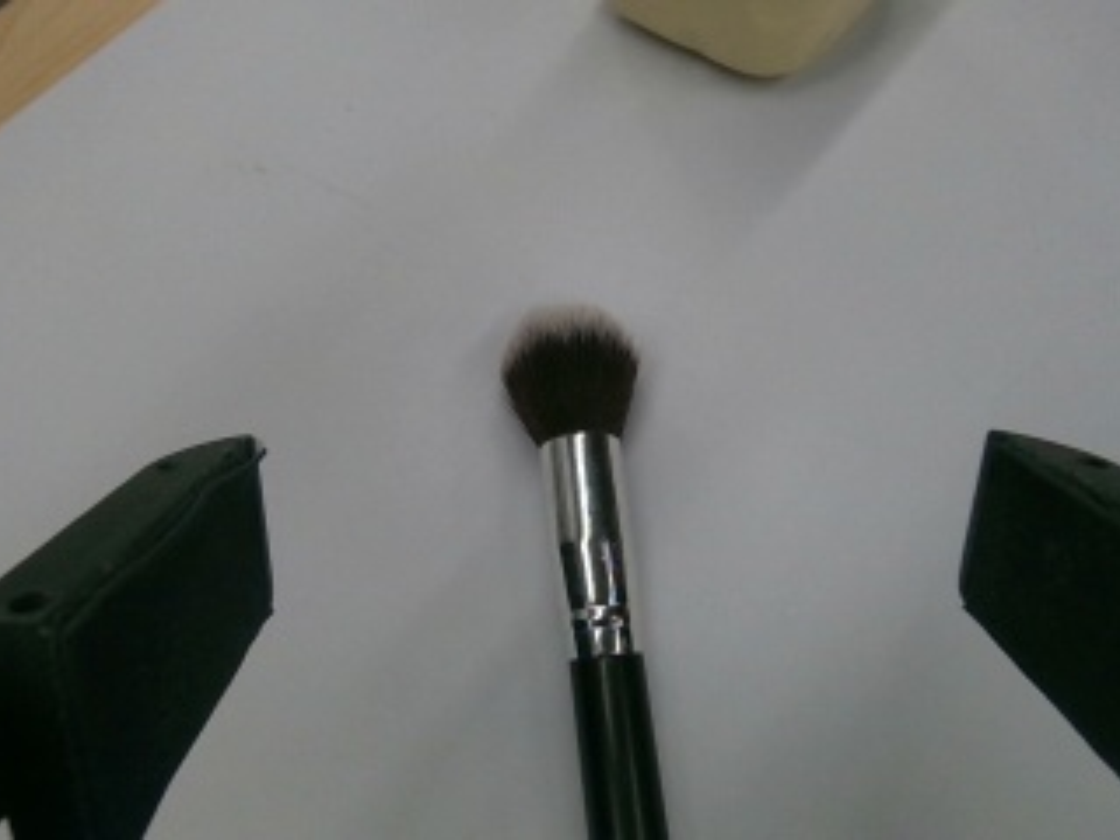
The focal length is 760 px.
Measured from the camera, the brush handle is 15 cm away.
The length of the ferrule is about 5 cm.
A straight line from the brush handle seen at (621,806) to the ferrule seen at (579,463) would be 7 cm long.
